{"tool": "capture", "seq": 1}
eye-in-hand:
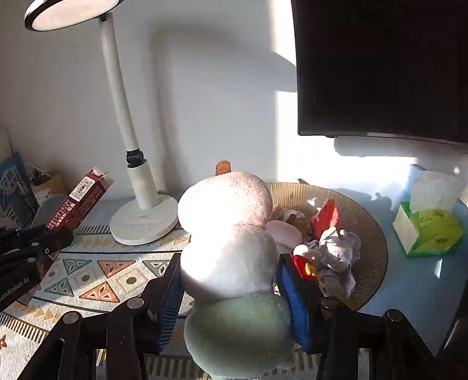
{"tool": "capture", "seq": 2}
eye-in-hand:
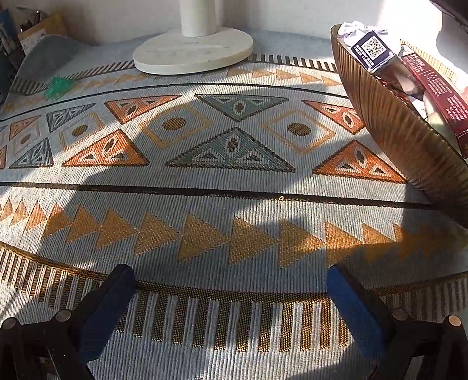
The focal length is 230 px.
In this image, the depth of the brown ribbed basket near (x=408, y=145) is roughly 9.0 cm.
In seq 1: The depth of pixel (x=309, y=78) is 31.3 cm.
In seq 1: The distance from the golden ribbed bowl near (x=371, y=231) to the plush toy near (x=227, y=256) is 27.3 cm.
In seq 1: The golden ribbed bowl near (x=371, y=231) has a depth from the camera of 28.2 cm.
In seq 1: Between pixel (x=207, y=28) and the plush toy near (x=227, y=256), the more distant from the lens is pixel (x=207, y=28).
